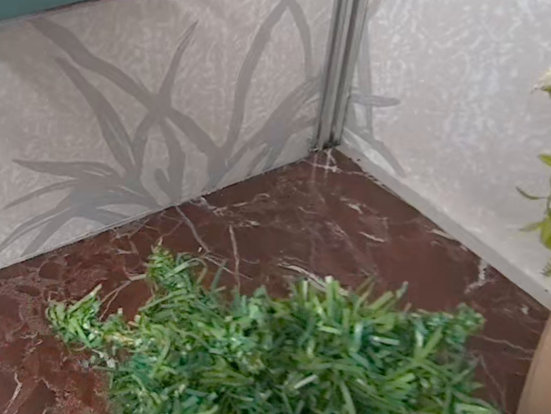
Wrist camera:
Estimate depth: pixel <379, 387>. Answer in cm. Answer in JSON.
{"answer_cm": 23.3}
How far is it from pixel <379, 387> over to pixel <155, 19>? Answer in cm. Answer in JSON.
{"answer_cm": 62.1}
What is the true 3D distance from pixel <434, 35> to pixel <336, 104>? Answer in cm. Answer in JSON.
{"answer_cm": 18.9}
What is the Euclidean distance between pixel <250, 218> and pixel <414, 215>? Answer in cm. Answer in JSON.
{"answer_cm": 21.4}
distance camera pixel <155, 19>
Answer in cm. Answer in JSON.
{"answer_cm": 74.5}
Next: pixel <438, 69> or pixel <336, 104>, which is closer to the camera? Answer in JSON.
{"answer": "pixel <438, 69>"}
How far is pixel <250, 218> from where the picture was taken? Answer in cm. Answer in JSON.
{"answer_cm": 83.1}
